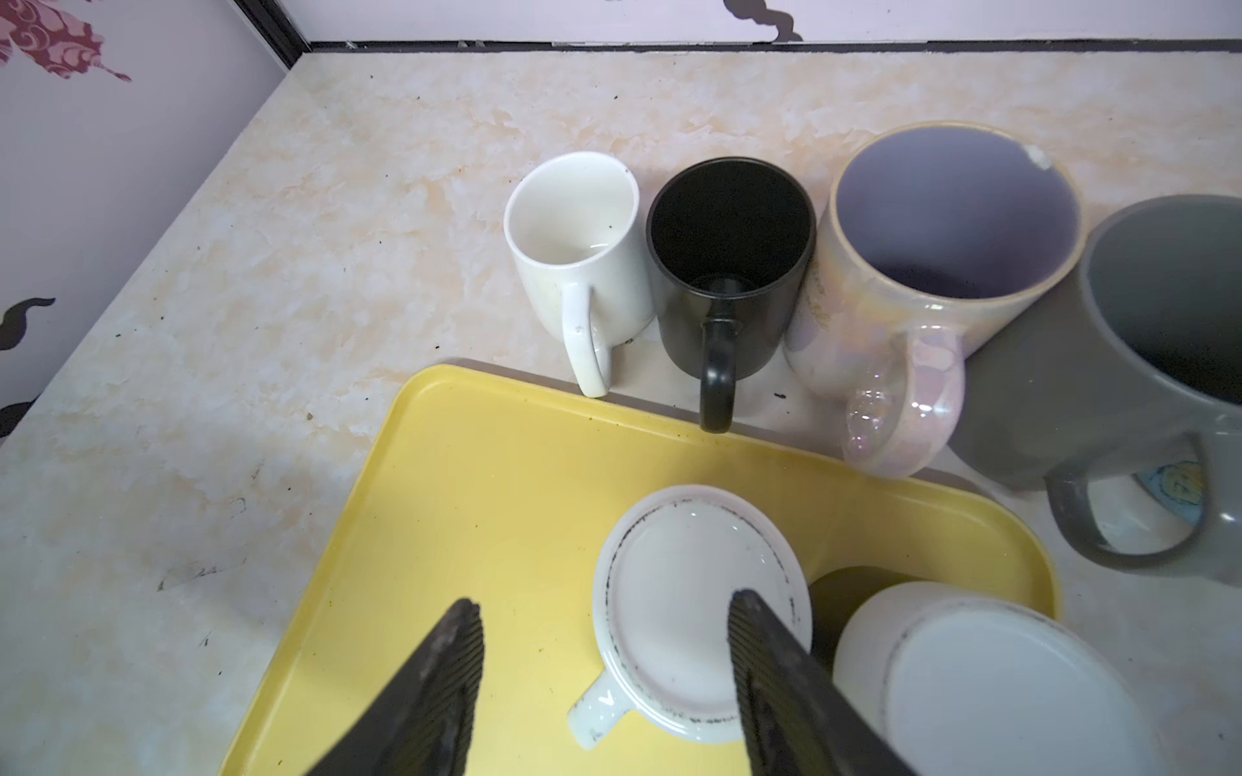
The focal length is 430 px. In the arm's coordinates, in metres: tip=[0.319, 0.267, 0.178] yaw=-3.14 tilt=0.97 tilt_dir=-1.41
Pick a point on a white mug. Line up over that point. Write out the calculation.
White mug: pixel (692, 545)
Going straight down, the gripper lands at: (645, 614)
Gap right in the image ≈ 0.019 m
Gap up in the image ≈ 0.022 m
Image right, in the arm's axes = (cos(yaw), sin(yaw)) = (cos(-3.14), sin(-3.14)) = (-1.000, -0.002)
Image up, in the arm's axes = (-sin(yaw), cos(yaw)) = (0.002, -1.000)
Move = gap right * image right + gap up * image up = 0.019 * (-1.000, -0.002) + 0.022 * (0.002, -1.000) = (-0.019, -0.022) m
New position = tip + move = (0.319, 0.267) + (-0.019, -0.022) = (0.300, 0.245) m
Length of the move = sqrt((-0.019)^2 + (-0.022)^2) = 0.029 m
Lined up before the move (within 0.02 m)? 0.029 >= 0.02, so no
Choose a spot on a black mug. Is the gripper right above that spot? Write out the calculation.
Black mug: pixel (731, 219)
Going straight down, the gripper lands at: (645, 614)
Gap right in the image ≈ 0.058 m
Gap up in the image ≈ 0.190 m
Image right, in the arm's axes = (cos(yaw), sin(yaw)) = (cos(-3.14), sin(-3.14)) = (-1.000, -0.002)
Image up, in the arm's axes = (-sin(yaw), cos(yaw)) = (0.002, -1.000)
Move = gap right * image right + gap up * image up = 0.058 * (-1.000, -0.002) + 0.190 * (0.002, -1.000) = (-0.058, -0.190) m
New position = tip + move = (0.319, 0.267) + (-0.058, -0.190) = (0.261, 0.077) m
Length of the move = sqrt((-0.058)^2 + (-0.190)^2) = 0.199 m
Lined up (within 0.02 m)? 0.199 >= 0.02, so no
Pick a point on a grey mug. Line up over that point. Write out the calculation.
Grey mug: pixel (1106, 383)
Going straight down, the gripper lands at: (645, 614)
Gap right in the image ≈ 0.164 m
Gap up in the image ≈ 0.064 m
Image right, in the arm's axes = (cos(yaw), sin(yaw)) = (cos(-3.14), sin(-3.14)) = (-1.000, -0.002)
Image up, in the arm's axes = (-sin(yaw), cos(yaw)) = (0.002, -1.000)
Move = gap right * image right + gap up * image up = 0.164 * (-1.000, -0.002) + 0.064 * (0.002, -1.000) = (-0.164, -0.064) m
New position = tip + move = (0.319, 0.267) + (-0.164, -0.064) = (0.155, 0.203) m
Length of the move = sqrt((-0.164)^2 + (-0.064)^2) = 0.176 m
Lined up before the move (within 0.02 m)? 0.176 >= 0.02, so no
